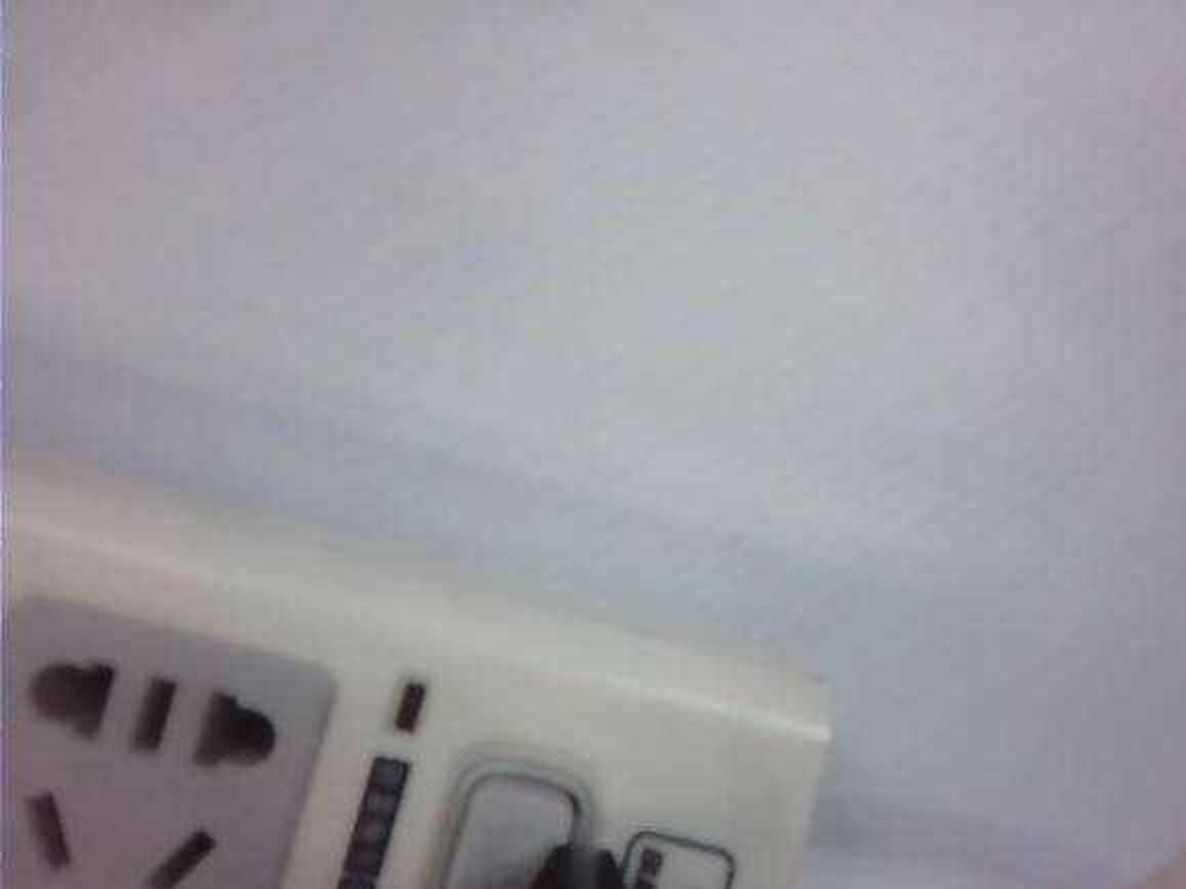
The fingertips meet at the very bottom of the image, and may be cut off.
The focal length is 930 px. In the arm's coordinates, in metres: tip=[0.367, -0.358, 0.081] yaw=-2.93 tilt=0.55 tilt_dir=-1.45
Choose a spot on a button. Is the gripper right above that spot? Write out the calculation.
Button: at (517, 818)
Going straight down, the gripper lands at: (585, 834)
Offset right in the image ≈ -0.008 m
Offset up in the image ≈ 0.002 m
Image right, in the arm's axes = (cos(yaw), sin(yaw)) = (cos(-2.93), sin(-2.93)) = (-0.978, -0.210)
Image up, in the arm's axes = (-sin(yaw), cos(yaw)) = (0.210, -0.978)
Move = offset right × image right + offset up × image up = -0.008 × (-0.978, -0.210) + 0.002 × (0.210, -0.978) = (0.008, 0.000) m
Target = tip + move = (0.367, -0.358) + (0.008, 0.000) = (0.375, -0.358) m
Distance to move = √(0.008² + 0.000²) = 0.008 m
Lined up (within 0.02 m)? 0.008 < 0.02, so yes
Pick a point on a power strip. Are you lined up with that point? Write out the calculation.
Power strip: at (298, 763)
Going straight down, the gripper lands at: (585, 834)
Offset right in the image ≈ -0.031 m
Offset up in the image ≈ 0.008 m
Image right, in the arm's axes = (cos(yaw), sin(yaw)) = (cos(-2.93), sin(-2.93)) = (-0.978, -0.210)
Image up, in the arm's axes = (-sin(yaw), cos(yaw)) = (0.210, -0.978)
Move = offset right × image right + offset up × image up = -0.031 × (-0.978, -0.210) + 0.008 × (0.210, -0.978) = (0.032, -0.001) m
Target = tip + move = (0.367, -0.358) + (0.032, -0.001) = (0.399, -0.359) m
Distance to move = √(0.032² + (-0.001)²) = 0.032 m
Lined up (within 0.02 m)? 0.032 ≥ 0.02, so no
